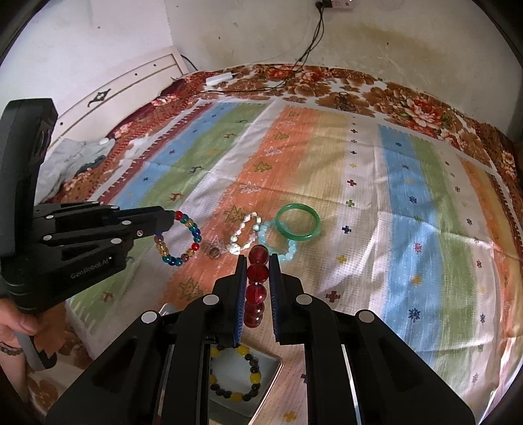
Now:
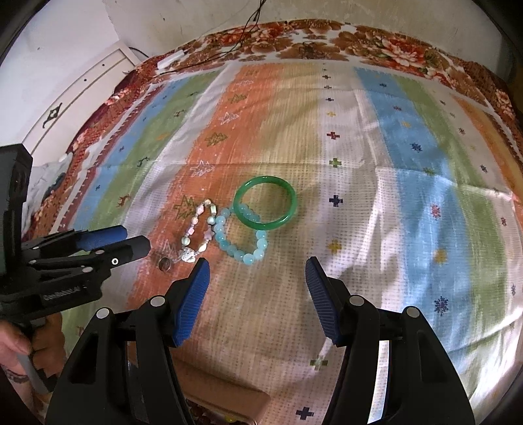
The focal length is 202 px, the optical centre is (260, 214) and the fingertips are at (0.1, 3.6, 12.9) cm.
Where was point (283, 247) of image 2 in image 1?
[306, 254]
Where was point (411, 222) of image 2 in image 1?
[397, 252]
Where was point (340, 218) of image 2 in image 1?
[348, 241]
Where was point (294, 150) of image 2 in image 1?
[322, 189]
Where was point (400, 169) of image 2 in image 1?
[396, 214]
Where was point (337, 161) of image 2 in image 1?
[352, 202]
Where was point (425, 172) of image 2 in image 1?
[415, 219]
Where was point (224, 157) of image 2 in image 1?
[268, 183]
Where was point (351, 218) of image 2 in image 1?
[355, 242]
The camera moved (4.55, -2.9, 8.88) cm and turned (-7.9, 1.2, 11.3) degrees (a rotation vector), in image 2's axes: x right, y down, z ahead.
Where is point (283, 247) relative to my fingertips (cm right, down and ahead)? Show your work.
In image 1: (306, 254)
Lens distortion: small
Corrected for the turn = (306, 254) rotated by (7.9, -1.2, -11.3) degrees = (305, 217)
Disparity in y = 217 - 247 = -30 px
Pixels from centre = 217 - 214 = 3 px
Depth = (focal length · move down - pixels from centre · move ahead) / disparity = (202 · (-2.9) - 3 · 8.88) / (-30) = (-585.8 - 26.64) / (-30) = -612.44 / (-30) = 20.4 cm
Right of the camera = (x - centre x) · depth / focal length = (283 - 260) · 20.4 / 202 = 2.3 cm
Down from the camera = (y - centre y) · depth / focal length = (247 - 214) · 20.4 / 202 = 3.3 cm
Offset = (right, down, depth) - fingertips = (2.3, 3.3, 20.4) - (0.1, 3.6, 12.9) = (2.2, -0.3, 7.5) cm
Between the fingers? no
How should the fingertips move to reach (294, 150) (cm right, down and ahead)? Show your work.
In image 1: (322, 189)
Lens distortion: too large to triangulate
Depth ≈ 27.1 cm
Right of the camera ≈ 4.7 cm
Down from the camera ≈ -9.0 cm
Offset = (right, down, depth) - fingertips = (4.7, -9.0, 27.1) - (0.1, 3.6, 12.9) = (4.6, -12.6, 14.2) cm
Between the fingers? no
